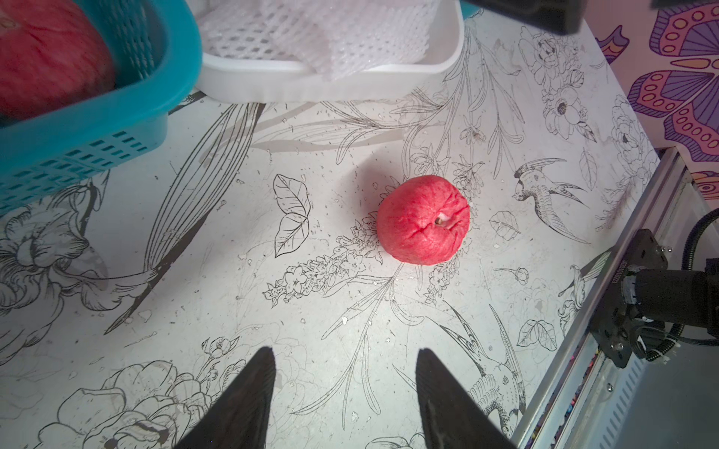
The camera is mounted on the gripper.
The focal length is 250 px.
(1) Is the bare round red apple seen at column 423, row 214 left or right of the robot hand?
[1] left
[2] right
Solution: [2] right
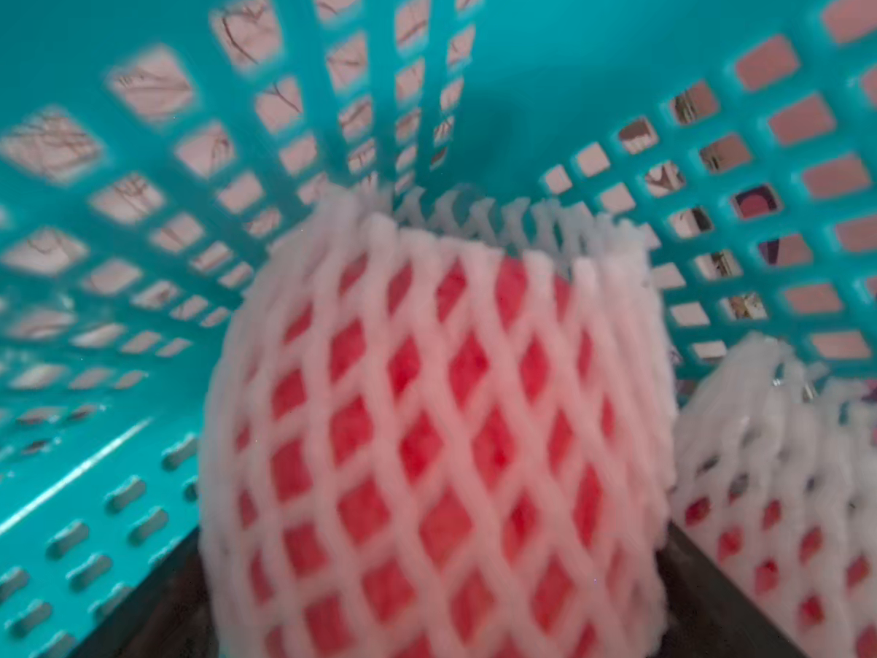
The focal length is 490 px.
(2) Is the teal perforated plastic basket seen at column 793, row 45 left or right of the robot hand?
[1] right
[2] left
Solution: [1] right
